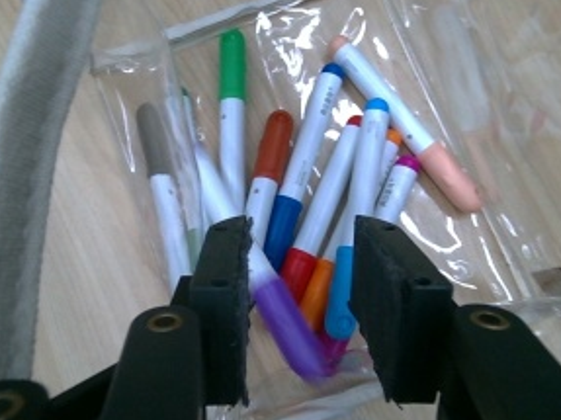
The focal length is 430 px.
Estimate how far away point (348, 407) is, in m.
0.235
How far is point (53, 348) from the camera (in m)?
0.235
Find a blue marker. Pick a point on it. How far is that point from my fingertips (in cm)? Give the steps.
Where the fingertips would meet: pixel (298, 253), depth: about 11.2 cm
Blue marker: pixel (288, 208), depth: about 23.8 cm
Ahead = object depth - fingertip depth = 23.8 - 11.2 = 12.6 cm
Right of the fingertips: about 0.5 cm
Down from the fingertips: about -1.6 cm
Total distance = sqrt(ahead^2 + right^2 + down^2) = sqrt(12.6^2 + 0.5^2 + (-1.6)^2) = 12.7 cm
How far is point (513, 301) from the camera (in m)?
0.249
